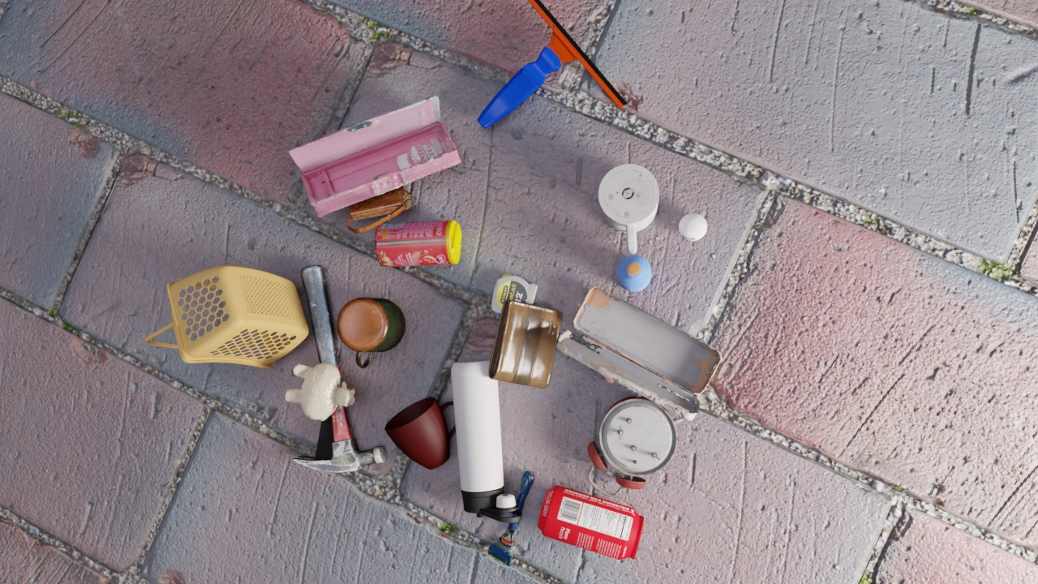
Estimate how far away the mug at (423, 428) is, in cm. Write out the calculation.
Edges: (431, 396), (431, 469)
Real span ≈ 10.9 cm
Span in the image = 469 − 396 = 73 px
Focal length ≈ 740 px
Depth = focal length × real span / span in the image = 740 × 10.9 / 73 = 110.5 cm
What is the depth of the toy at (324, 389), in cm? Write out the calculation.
Edges: (285, 393), (355, 393)
Real span ≈ 10.6 cm
Span in the image = 355 − 285 = 70 px
Depth = focal length × real span / span in the image = 740 × 10.6 / 70 = 112.1 cm
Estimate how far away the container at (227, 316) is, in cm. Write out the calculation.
Edges: (154, 331), (304, 339)
Real span ≈ 22.4 cm
Span in the image = √((304 − 154)² + (339 − 331)²) = 150 px
Depth = focal length × real span / span in the image = 740 × 22.4 / 150 = 110.5 cm
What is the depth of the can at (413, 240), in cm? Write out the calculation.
Edges: (374, 246), (461, 241)
Real span ≈ 13.3 cm
Span in the image = √((461 − 374)² + (246 − 241)²) = 87 px
Depth = focal length × real span / span in the image = 740 × 13.3 / 87 = 113.1 cm
